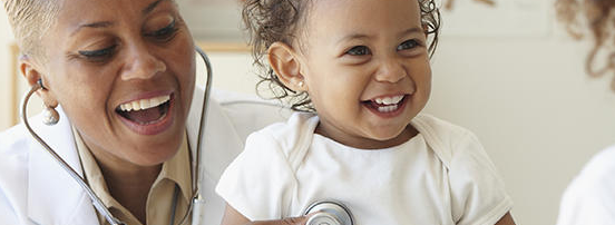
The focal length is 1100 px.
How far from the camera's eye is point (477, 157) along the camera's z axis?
1.34 metres

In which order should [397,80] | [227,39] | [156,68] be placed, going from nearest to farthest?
1. [397,80]
2. [156,68]
3. [227,39]

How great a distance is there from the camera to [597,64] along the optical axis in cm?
309

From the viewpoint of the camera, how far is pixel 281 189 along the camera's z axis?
1.33m

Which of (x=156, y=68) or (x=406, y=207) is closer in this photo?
(x=406, y=207)

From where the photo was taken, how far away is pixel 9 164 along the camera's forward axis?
5.55 ft

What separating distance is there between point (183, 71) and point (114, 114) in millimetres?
117

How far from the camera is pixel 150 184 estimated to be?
176 cm

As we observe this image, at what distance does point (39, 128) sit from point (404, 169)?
0.71 meters

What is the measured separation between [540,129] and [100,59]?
271cm

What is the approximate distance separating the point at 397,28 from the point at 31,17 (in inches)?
23.8

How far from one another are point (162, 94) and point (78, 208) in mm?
212

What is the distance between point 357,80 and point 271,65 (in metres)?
0.19

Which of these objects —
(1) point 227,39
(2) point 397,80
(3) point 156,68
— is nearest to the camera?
(2) point 397,80

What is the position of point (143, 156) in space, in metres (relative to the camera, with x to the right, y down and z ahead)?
(-0.24, 0.06, 1.63)

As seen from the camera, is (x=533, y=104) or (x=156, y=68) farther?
(x=533, y=104)

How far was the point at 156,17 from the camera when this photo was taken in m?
1.60

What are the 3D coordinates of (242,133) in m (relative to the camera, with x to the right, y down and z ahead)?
(-0.11, 0.04, 1.88)

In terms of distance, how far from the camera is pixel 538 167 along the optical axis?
4058 mm

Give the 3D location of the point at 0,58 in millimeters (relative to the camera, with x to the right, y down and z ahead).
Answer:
(-885, -156, 3242)

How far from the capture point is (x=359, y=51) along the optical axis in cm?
132

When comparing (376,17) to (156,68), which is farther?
(156,68)

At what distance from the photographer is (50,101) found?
1.69 meters
